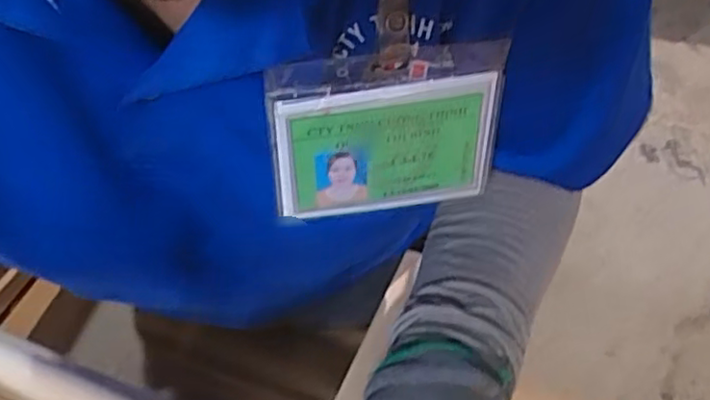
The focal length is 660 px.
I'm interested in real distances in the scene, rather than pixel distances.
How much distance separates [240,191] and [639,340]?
136.5 cm

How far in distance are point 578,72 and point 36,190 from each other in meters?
0.248

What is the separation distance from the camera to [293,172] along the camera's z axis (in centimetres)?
29.2

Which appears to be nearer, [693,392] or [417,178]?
[417,178]

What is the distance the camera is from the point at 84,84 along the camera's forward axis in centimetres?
24.7

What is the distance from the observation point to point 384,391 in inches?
11.21

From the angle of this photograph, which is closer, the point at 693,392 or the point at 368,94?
the point at 368,94

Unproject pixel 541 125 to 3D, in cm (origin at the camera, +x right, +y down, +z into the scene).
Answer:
(9.2, -3.7, 32.8)

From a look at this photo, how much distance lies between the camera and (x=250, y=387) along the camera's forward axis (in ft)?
2.006

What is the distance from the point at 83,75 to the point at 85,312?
453 millimetres

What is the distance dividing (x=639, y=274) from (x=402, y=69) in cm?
152.6

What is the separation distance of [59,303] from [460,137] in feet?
1.645

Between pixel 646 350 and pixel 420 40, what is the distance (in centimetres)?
135.2

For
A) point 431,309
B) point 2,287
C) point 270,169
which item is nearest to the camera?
point 270,169

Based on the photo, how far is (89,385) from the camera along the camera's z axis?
42.8 cm

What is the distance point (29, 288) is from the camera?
2.138ft

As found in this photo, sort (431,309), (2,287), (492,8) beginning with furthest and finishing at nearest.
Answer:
1. (2,287)
2. (431,309)
3. (492,8)

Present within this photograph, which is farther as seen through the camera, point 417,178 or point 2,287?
point 2,287

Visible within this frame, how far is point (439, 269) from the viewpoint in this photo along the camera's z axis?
358 mm

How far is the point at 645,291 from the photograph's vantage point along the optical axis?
61.35 inches

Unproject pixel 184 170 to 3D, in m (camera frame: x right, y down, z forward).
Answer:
(-0.074, -0.013, 0.286)

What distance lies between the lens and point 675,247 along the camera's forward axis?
1646 millimetres

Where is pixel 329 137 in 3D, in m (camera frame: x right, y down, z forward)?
(-0.011, -0.026, 0.283)
